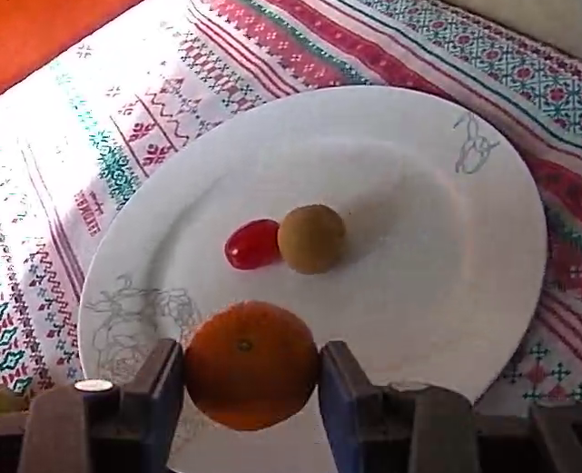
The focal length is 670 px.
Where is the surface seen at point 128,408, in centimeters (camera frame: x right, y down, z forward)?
(-2.4, 2.6, 9.8)

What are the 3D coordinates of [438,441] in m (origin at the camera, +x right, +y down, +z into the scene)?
(0.019, 0.026, 0.082)

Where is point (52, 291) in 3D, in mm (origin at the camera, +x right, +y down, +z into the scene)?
(-120, 29, 327)

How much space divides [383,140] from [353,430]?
9.04 inches

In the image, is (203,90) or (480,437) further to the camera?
(203,90)

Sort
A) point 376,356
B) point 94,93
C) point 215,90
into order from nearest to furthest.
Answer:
point 376,356 < point 215,90 < point 94,93

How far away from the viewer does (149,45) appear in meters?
0.441

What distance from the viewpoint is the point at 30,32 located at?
0.440 m

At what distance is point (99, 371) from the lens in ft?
0.887

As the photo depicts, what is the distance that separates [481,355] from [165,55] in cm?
30.1

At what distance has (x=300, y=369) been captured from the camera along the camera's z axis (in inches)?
5.27

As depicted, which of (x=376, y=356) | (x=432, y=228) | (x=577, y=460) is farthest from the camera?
(x=432, y=228)

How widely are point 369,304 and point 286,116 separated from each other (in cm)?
12.1

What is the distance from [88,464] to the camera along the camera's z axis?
7.4cm

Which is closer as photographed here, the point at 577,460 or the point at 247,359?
the point at 577,460

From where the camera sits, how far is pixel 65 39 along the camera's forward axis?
45.5 cm

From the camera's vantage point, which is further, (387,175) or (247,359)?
(387,175)

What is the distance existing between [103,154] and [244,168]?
0.105 meters

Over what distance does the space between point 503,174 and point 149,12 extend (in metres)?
0.299

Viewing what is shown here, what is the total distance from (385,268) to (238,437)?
0.089 metres

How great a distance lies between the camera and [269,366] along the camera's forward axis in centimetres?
13.2

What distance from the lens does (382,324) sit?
0.836ft

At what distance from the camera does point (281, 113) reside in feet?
1.123
